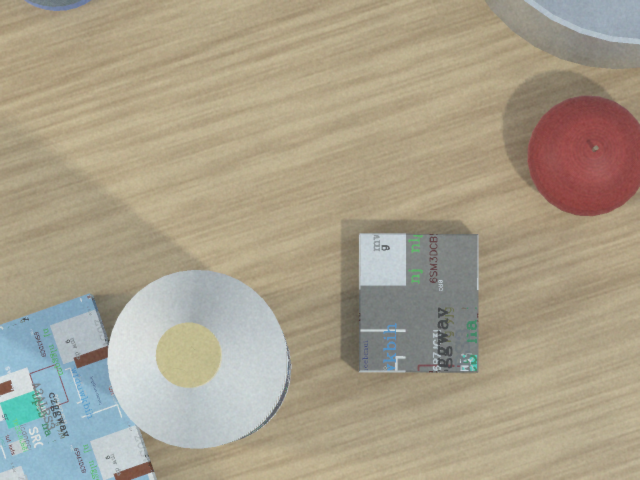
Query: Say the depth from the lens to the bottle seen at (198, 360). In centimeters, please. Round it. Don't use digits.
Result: one hundred eleven centimetres
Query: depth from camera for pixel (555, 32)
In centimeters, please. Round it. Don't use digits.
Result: one hundred thirty-five centimetres
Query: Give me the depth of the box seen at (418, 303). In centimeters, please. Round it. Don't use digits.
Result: one hundred forty centimetres
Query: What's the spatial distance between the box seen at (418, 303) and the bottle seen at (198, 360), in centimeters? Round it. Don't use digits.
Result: thirty-one centimetres
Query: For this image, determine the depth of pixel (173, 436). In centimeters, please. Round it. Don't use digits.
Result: one hundred eighteen centimetres
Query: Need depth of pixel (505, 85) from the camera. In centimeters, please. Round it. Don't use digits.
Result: one hundred forty-three centimetres
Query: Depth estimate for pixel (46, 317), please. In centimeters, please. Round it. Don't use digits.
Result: one hundred forty centimetres
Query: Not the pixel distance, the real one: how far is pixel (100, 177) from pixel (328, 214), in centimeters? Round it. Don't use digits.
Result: fourteen centimetres
